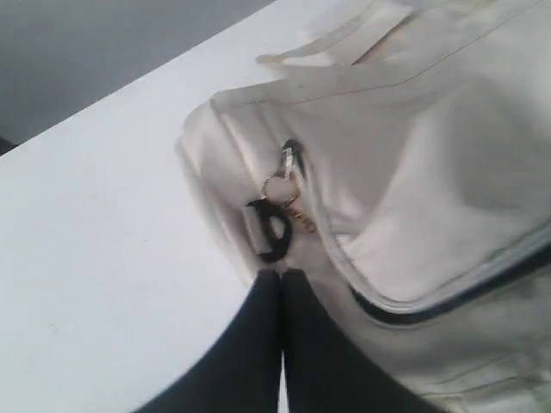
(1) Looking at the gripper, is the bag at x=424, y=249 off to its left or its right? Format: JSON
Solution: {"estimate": "right"}
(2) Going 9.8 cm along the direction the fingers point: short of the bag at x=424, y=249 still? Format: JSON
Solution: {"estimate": true}
